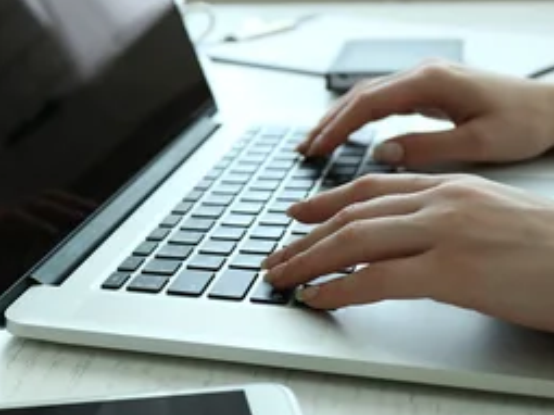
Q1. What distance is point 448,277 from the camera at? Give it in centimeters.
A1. about 58.9 cm

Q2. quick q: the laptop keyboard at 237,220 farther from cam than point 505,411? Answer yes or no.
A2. yes

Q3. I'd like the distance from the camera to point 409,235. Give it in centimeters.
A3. about 60.3 cm

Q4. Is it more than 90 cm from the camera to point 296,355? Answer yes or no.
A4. no

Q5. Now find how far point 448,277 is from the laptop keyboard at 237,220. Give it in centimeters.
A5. about 14.5 cm

